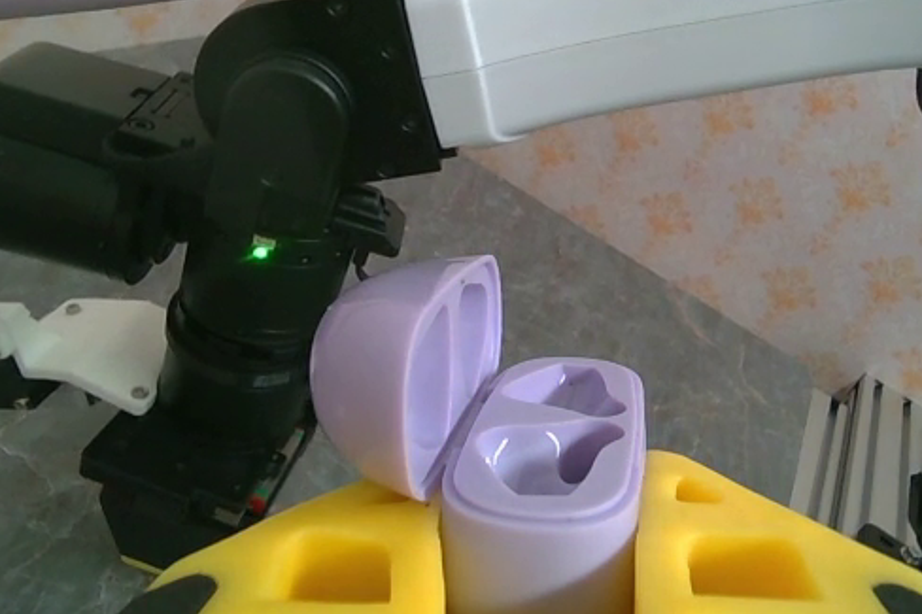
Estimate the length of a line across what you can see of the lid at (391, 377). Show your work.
Real span ≈ 2.5 cm
Endpoints: (349, 460), (452, 260)
Span in the image = √((452 - 349)² + (460 - 260)²) = 225 px
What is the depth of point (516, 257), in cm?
66.4
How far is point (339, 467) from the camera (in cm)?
41.8
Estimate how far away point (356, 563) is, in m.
0.070
